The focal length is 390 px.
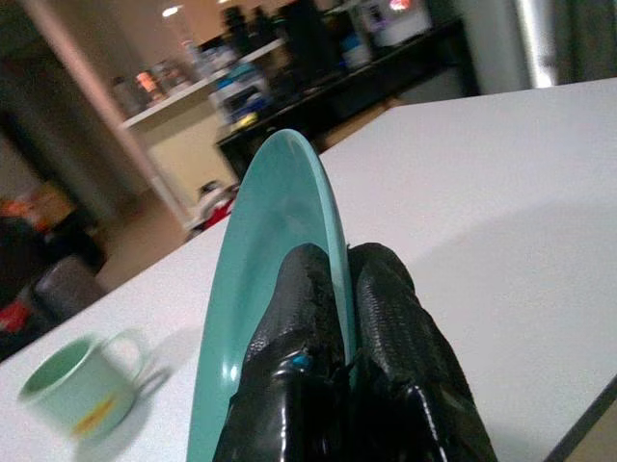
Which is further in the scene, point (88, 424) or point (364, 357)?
point (88, 424)

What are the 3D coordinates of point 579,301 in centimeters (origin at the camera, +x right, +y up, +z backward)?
(18.2, -5.0, -26.1)

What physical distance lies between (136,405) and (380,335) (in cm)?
41.0

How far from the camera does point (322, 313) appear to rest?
6.7 centimetres

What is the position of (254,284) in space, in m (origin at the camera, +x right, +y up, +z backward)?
(-0.029, -0.033, -0.223)

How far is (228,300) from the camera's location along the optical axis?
23.5cm

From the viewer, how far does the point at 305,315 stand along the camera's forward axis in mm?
66

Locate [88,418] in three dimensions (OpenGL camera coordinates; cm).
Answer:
(-20.1, -17.7, -36.4)

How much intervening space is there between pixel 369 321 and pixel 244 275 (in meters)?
0.167

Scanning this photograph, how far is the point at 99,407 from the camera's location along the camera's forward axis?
0.369 metres

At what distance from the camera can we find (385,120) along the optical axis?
2.768ft

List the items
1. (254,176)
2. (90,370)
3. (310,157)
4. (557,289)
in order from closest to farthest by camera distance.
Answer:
(310,157) < (254,176) < (557,289) < (90,370)

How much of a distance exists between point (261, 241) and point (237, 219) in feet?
0.070

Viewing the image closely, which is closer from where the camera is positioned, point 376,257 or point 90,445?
point 376,257

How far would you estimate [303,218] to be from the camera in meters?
0.172

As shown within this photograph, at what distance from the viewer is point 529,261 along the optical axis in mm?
313

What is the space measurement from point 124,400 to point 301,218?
328 millimetres

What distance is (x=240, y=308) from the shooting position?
0.755 feet

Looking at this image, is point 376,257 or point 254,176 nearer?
point 376,257

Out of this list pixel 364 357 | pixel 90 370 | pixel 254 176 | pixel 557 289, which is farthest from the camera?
pixel 90 370

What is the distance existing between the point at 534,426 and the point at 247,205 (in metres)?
0.195

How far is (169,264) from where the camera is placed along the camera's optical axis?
28.74 inches

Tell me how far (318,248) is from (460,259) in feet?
1.000
